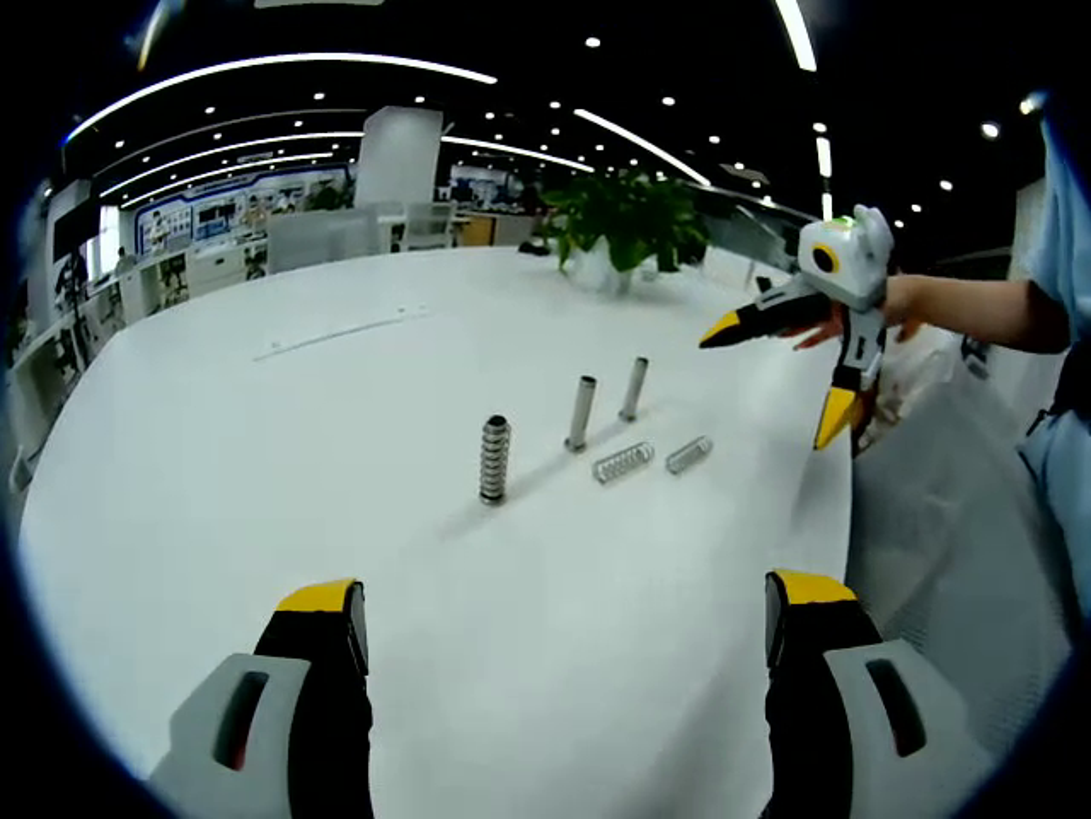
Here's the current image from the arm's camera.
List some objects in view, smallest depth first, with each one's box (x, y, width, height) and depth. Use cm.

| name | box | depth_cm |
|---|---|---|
| metal spring | [479, 415, 32, 90] | 19.1 |
| metal spring | [592, 442, 63, 43] | 26.7 |
| metal bolt | [564, 375, 33, 77] | 27.5 |
| metal spring | [665, 435, 48, 39] | 28.7 |
| metal bolt | [619, 357, 30, 64] | 32.6 |
| green potted plant | [544, 172, 163, 120] | 65.3 |
| green potted plant | [303, 183, 41, 29] | 211.7 |
| gray office chair | [402, 203, 53, 48] | 272.4 |

